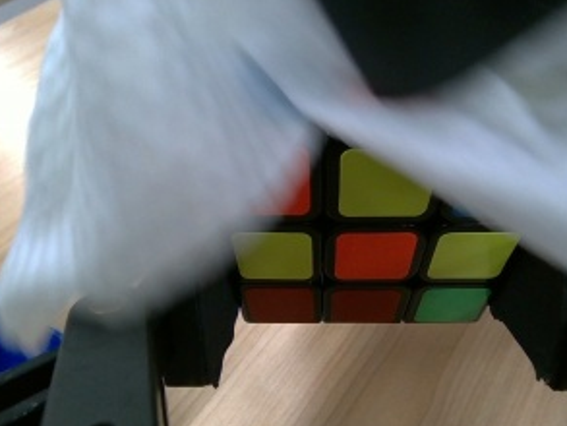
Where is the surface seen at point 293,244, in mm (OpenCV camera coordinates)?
(2, 6, 84)

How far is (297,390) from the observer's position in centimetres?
15.5

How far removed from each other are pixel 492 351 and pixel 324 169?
121mm

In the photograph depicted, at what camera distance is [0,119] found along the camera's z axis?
31.1cm

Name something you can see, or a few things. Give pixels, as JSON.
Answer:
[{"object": "wipe", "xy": [149, 148]}]

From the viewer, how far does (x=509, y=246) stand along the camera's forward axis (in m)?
0.080

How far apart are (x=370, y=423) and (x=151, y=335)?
108 mm

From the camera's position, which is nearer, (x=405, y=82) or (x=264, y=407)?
(x=405, y=82)

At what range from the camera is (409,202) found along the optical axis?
75 mm

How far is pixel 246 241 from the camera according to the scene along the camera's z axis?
3.30 inches

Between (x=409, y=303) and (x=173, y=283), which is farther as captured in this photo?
(x=409, y=303)

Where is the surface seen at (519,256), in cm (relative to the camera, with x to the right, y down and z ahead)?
(4.7, 0.9, 7.9)

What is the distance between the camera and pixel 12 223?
0.787 ft

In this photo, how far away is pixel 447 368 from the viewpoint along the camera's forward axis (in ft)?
0.490

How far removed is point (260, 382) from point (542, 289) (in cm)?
11.5

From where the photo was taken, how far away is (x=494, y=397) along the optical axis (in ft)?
0.461

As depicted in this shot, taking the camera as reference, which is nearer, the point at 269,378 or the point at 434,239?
the point at 434,239

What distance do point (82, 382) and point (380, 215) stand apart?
54mm
